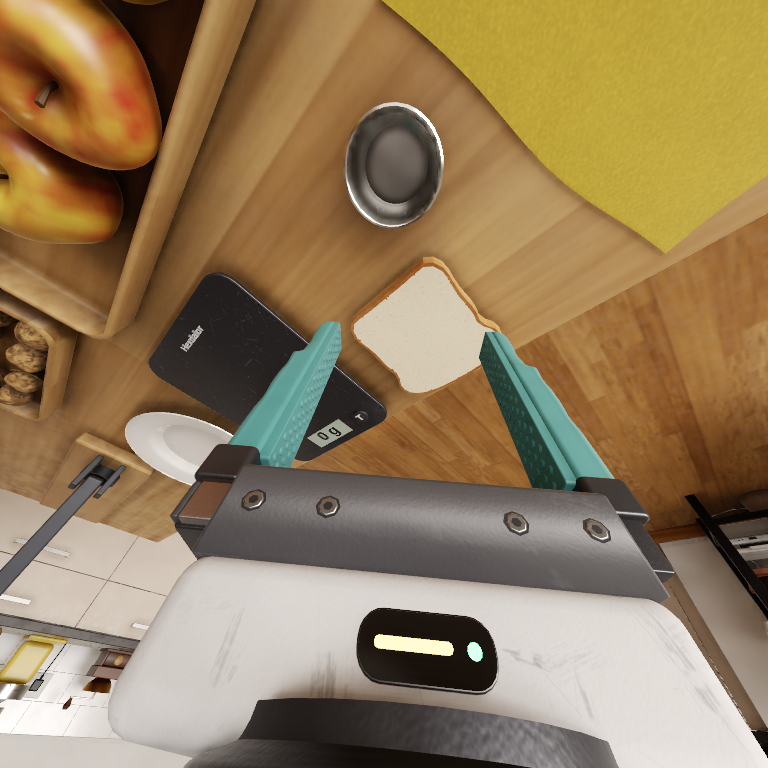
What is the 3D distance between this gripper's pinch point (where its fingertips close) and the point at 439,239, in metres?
0.101

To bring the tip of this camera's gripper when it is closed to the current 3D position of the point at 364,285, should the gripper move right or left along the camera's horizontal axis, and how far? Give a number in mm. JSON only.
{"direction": "left", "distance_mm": 32}

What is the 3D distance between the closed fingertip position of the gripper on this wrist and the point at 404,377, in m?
0.126

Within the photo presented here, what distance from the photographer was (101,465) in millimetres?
453

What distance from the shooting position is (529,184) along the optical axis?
0.620ft

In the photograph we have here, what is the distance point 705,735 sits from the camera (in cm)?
3.4

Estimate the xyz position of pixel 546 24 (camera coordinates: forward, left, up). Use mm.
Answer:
(145, -83, 183)

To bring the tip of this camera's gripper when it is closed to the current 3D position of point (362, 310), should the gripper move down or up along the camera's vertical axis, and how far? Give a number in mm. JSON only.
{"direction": "up", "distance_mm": 39}

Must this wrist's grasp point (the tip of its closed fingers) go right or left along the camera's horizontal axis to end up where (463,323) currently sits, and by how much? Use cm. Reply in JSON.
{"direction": "right", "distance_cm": 5.3}

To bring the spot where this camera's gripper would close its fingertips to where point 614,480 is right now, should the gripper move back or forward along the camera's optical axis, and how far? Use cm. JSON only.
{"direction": "back", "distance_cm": 9.0}

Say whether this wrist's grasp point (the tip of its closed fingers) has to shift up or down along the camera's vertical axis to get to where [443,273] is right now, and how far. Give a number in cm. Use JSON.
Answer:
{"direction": "up", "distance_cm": 5.9}

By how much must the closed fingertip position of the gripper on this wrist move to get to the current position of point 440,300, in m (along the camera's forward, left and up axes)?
(0.067, -0.031, 0.043)

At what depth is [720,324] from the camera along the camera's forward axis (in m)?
0.994

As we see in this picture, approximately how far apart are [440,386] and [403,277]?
118mm

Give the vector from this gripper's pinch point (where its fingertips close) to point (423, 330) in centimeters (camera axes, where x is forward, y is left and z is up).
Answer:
(8.7, -1.9, 2.2)

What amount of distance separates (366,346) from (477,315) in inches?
4.01

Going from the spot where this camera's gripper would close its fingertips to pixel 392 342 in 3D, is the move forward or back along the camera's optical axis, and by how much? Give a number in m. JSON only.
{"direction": "forward", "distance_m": 0.098}

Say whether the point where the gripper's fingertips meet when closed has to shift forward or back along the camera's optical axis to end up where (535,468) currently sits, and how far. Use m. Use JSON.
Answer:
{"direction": "back", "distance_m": 0.074}

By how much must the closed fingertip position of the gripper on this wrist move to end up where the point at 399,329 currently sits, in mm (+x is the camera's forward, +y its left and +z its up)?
(88, 2, 23)

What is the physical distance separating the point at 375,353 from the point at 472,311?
95mm
